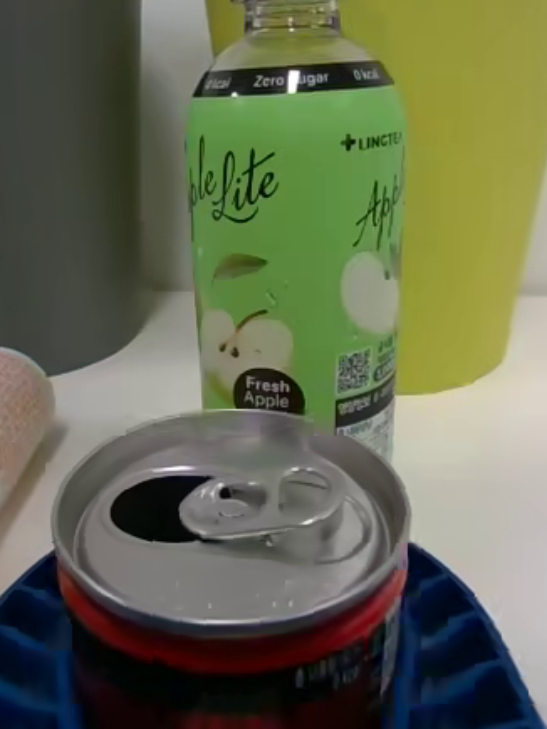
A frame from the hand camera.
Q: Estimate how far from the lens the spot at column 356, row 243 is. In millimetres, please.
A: 172 millimetres
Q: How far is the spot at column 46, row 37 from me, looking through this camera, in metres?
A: 0.303 metres
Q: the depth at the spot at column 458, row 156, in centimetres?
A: 30.1 centimetres
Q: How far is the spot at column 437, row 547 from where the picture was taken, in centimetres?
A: 25.3 centimetres
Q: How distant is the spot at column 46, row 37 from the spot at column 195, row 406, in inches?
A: 7.9 inches
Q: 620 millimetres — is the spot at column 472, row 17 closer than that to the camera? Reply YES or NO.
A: YES
